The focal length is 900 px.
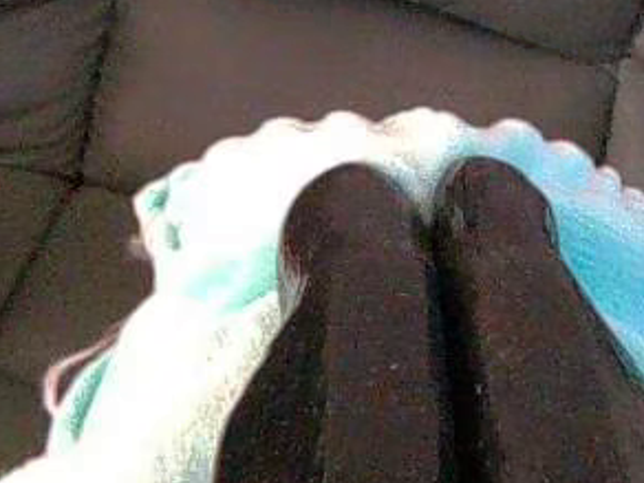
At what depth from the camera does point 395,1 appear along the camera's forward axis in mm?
912

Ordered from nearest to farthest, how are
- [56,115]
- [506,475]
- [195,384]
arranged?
[506,475] < [195,384] < [56,115]

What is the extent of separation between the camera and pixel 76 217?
86.6cm

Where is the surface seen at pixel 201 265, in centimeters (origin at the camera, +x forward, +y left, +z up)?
(12.1, 1.6, -0.3)

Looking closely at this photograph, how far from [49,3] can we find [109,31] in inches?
2.54

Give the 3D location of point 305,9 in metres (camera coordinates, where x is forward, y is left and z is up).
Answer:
(0.901, 0.016, 0.235)

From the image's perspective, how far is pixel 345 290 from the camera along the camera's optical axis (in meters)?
0.074

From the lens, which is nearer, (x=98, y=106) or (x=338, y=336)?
(x=338, y=336)

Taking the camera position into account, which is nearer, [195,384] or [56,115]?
[195,384]

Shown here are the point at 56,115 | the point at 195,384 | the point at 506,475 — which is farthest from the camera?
the point at 56,115

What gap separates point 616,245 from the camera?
11.2 cm

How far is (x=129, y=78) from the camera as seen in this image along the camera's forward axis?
2.973 feet

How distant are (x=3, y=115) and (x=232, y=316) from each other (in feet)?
2.732

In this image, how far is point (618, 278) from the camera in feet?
0.367

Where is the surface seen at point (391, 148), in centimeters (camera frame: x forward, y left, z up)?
(11.2, -0.9, 1.2)

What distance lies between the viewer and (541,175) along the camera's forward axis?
0.399 ft

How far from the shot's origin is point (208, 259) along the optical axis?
121 mm

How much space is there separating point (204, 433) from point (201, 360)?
0.44 inches

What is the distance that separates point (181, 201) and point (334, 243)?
62 millimetres

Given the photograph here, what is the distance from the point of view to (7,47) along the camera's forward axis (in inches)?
34.16

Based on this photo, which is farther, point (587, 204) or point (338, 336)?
point (587, 204)
